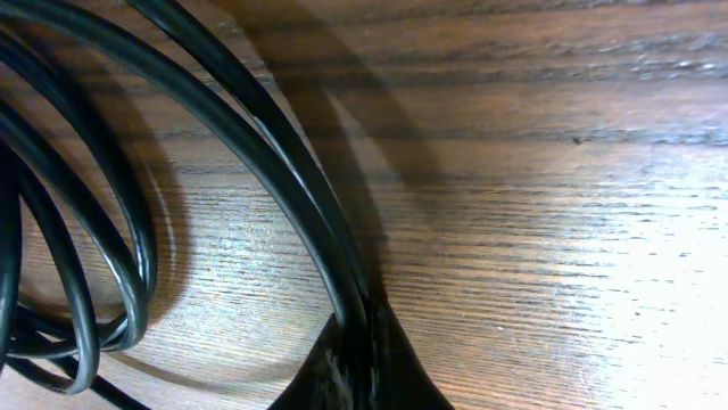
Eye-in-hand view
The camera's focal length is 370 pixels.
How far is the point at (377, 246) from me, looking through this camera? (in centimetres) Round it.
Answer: around 9 cm
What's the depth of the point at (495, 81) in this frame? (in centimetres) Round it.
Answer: around 6 cm
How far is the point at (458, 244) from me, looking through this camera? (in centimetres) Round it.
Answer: around 8 cm
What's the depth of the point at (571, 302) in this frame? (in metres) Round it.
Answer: around 0.08 m
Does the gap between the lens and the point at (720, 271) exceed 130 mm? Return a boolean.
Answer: false
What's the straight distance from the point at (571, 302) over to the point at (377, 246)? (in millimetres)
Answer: around 45 mm
